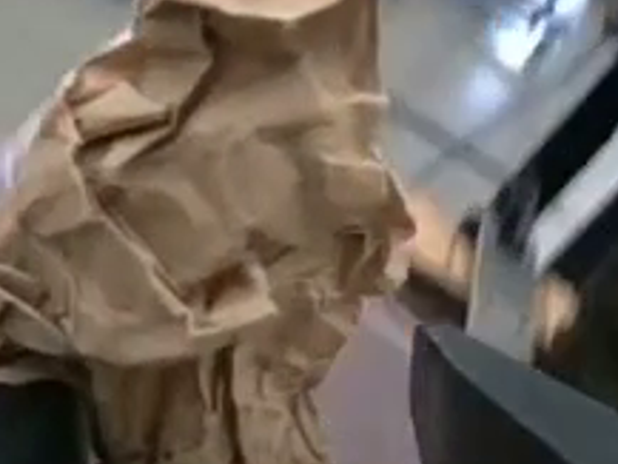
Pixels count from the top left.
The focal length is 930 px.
Which is at a greater distance from the camera, the brown paper wad seen at x=206, y=257 or the surface at x=445, y=138?
surface at x=445, y=138
Which is at a greater distance from the camera, the surface at x=4, y=434 or the surface at x=542, y=29?
surface at x=542, y=29
Which is at a greater distance from the camera, the surface at x=511, y=303 or the surface at x=92, y=98?
surface at x=511, y=303
In this picture, how far from the camera is the surface at x=334, y=46, in centimeters? Roughly is fine. Just the number.
9
what's the real distance the surface at x=542, y=29 to the brown paper wad seen at x=206, y=257
(Unit: centimeters) Roughly is fine. Just the number.
362
What's the z-distance of the surface at x=69, y=274 from the camera, in centimeters? Roughly is fine. Just the number.
8
The surface at x=334, y=46 to the surface at x=69, y=274, how far, in centimeters? Roughly is fine. Just the number.
3
